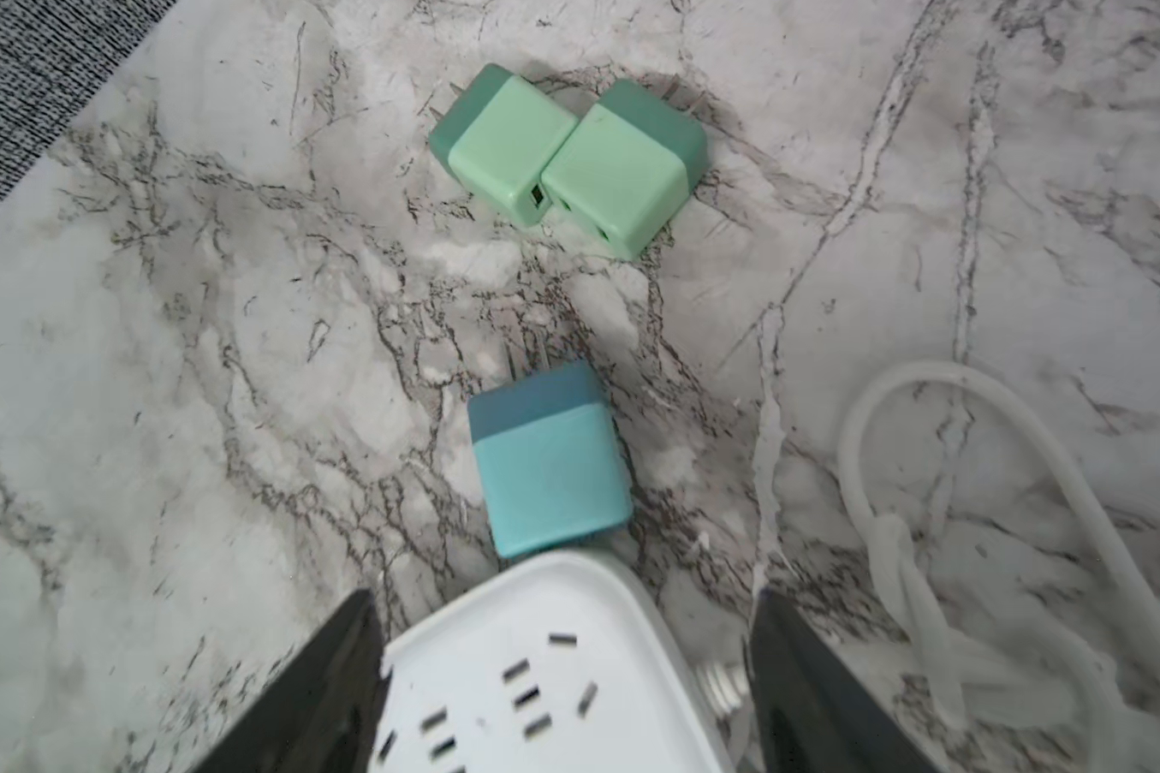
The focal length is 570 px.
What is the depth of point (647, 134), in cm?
19.7
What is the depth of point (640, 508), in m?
0.185
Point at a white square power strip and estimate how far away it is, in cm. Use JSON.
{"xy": [529, 696], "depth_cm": 14.5}
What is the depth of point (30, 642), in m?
0.217
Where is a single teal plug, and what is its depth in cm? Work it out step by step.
Position in the image: (547, 462)
Edge pixels: (481, 480), (616, 437)
Apparent size = sqrt((616 - 481)**2 + (480 - 437)**2) = 142 px
True size ~ 4.2 cm
Distance from the camera = focal length * true size / apparent size = 570 * 4.2 / 142 = 16.9 cm
